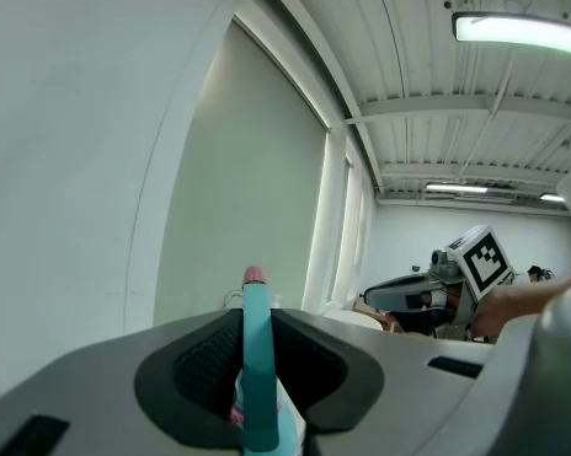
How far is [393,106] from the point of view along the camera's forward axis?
61.01 inches

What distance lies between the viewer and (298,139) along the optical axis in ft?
4.430

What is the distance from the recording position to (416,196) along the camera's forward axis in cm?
368.2

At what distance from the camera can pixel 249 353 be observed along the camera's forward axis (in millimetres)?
91

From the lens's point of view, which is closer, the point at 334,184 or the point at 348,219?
the point at 334,184

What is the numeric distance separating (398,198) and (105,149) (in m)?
4.551

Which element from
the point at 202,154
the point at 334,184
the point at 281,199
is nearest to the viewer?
the point at 202,154

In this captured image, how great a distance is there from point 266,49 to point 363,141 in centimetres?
163.9

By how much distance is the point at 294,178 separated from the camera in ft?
4.472

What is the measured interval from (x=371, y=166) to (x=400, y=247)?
1.951m

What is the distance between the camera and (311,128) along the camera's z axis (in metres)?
1.526

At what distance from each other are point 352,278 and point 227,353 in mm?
3148

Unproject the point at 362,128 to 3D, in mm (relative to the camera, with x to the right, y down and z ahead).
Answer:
(889, -1105, 1885)

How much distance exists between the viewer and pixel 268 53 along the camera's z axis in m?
0.935

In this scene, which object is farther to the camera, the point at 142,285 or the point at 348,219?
the point at 348,219

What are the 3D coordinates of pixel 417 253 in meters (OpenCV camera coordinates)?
(2.880, 0.577, 3.671)

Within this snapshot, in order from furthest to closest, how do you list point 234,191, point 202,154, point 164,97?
1. point 234,191
2. point 202,154
3. point 164,97

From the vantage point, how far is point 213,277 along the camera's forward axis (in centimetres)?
84.2

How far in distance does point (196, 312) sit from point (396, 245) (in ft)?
13.803

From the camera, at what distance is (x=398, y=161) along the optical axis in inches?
111.84

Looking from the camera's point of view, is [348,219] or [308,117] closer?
[308,117]

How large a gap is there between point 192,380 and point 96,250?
54.5 centimetres

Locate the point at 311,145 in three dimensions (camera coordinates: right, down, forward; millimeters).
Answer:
(243, -720, 1544)
